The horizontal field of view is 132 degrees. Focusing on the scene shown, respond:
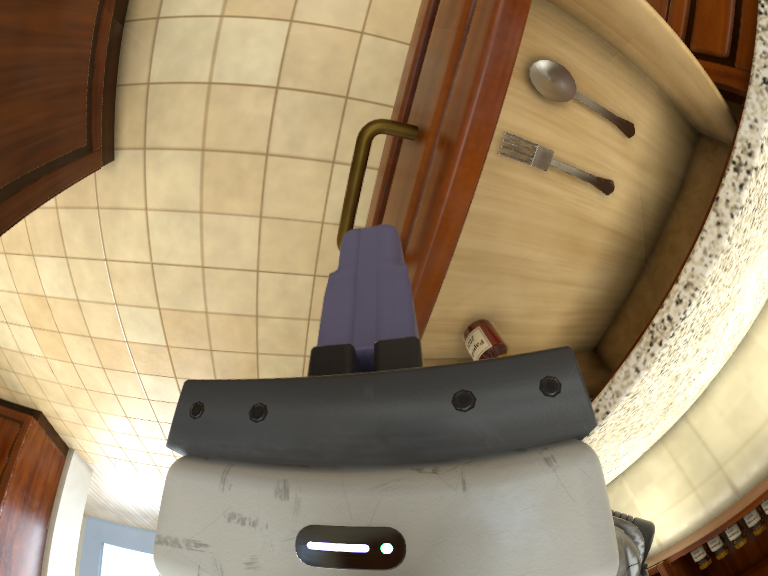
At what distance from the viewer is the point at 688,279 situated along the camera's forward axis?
0.25m

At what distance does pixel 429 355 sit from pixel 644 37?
17.51 inches

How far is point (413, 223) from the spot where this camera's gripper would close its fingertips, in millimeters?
99

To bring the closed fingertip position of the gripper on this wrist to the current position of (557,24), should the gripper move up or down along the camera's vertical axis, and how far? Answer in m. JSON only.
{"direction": "up", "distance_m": 0.245}

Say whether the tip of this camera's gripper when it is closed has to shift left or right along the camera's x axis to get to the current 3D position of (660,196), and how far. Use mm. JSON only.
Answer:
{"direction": "right", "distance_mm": 419}

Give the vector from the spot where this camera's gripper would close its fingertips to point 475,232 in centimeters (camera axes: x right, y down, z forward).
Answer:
(9.8, -4.9, 20.6)

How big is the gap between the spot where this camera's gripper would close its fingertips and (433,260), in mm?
65

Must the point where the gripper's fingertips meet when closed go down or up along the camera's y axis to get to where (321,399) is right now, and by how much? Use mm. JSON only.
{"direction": "down", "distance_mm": 32}

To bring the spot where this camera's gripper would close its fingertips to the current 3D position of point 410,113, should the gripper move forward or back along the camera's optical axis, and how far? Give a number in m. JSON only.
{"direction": "forward", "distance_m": 0.095}

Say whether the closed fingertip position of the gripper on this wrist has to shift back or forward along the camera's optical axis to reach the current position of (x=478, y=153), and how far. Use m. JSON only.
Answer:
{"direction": "forward", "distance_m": 0.026}

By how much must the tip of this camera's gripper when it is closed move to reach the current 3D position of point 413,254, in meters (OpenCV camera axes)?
(0.020, -0.011, 0.069)

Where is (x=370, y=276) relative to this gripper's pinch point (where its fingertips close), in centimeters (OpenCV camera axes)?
(-0.2, 0.6, -3.2)

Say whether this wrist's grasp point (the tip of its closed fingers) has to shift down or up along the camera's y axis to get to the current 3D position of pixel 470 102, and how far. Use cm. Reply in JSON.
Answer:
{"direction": "up", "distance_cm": 8.2}

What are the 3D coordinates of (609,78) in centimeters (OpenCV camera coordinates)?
(24.9, -23.2, 25.7)

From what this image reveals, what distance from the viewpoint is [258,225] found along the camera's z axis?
3.271 ft

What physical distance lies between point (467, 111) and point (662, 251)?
487mm

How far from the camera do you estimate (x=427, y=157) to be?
0.20 meters

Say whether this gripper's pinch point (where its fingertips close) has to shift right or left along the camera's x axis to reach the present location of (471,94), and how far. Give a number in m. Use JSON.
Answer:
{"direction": "right", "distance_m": 0.045}

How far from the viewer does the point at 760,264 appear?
10.98 inches

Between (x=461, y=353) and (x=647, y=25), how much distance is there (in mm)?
440
